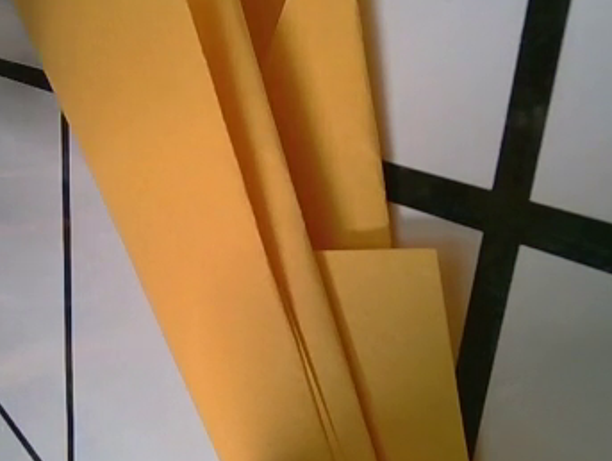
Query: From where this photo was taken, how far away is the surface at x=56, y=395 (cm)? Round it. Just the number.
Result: 16
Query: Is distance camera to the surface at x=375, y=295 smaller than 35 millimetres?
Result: no
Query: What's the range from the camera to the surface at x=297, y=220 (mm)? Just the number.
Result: 78
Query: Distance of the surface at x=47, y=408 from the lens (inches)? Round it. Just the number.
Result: 7
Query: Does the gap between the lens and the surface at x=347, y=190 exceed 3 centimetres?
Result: yes
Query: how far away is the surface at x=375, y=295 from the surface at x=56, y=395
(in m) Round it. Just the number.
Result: 0.12
